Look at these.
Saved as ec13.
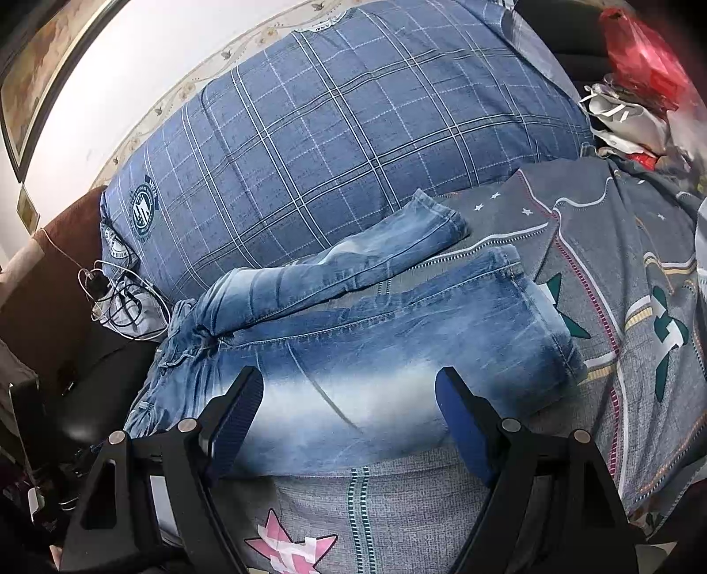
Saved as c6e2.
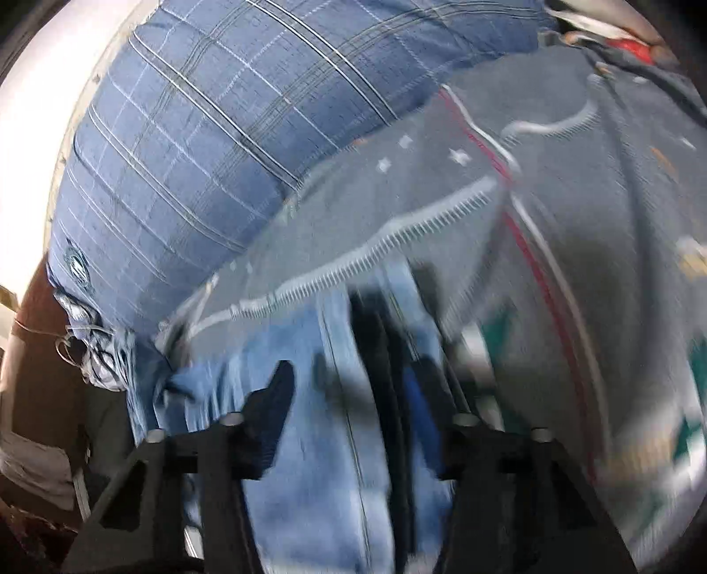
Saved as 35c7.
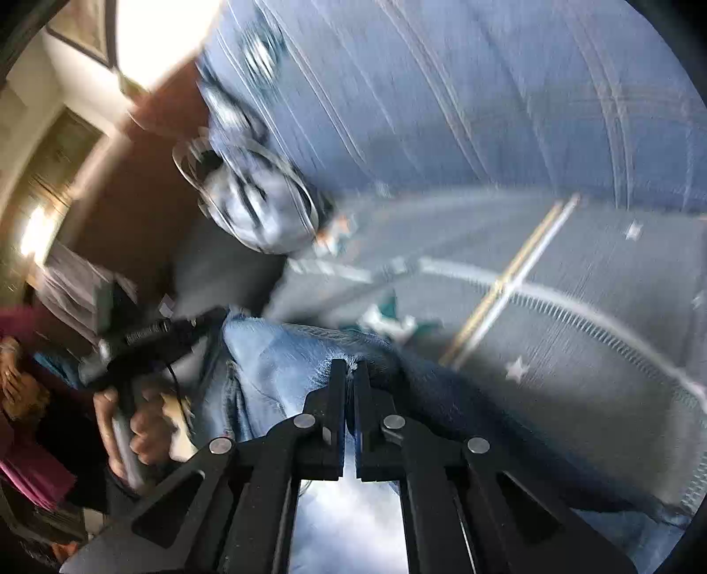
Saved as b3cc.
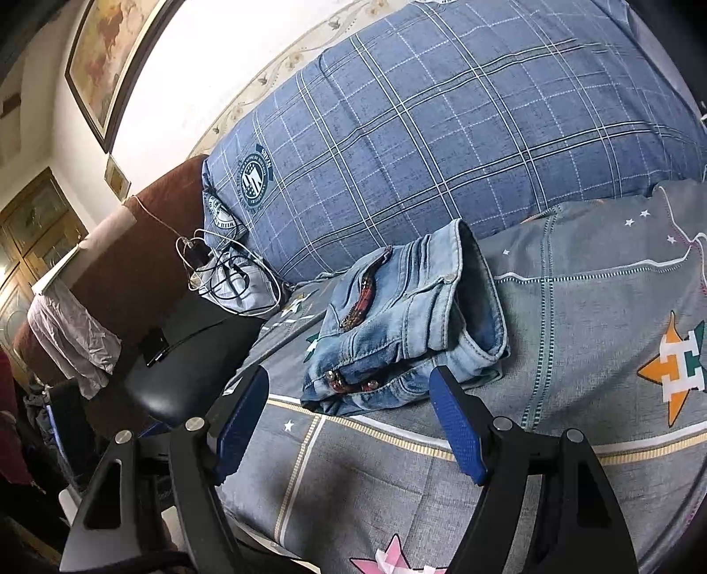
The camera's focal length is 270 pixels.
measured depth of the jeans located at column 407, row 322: 213mm
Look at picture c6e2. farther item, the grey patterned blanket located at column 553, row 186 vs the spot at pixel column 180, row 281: the spot at pixel column 180, row 281
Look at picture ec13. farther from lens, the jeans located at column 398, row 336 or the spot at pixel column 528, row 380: the jeans located at column 398, row 336
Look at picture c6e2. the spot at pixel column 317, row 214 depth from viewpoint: 291mm
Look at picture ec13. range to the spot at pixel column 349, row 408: 225mm
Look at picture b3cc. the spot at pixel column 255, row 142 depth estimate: 563mm
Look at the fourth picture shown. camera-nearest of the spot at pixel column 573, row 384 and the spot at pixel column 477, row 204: the spot at pixel column 573, row 384
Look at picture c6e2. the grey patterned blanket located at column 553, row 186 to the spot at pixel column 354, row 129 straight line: 231mm
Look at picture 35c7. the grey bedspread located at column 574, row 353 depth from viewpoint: 131mm
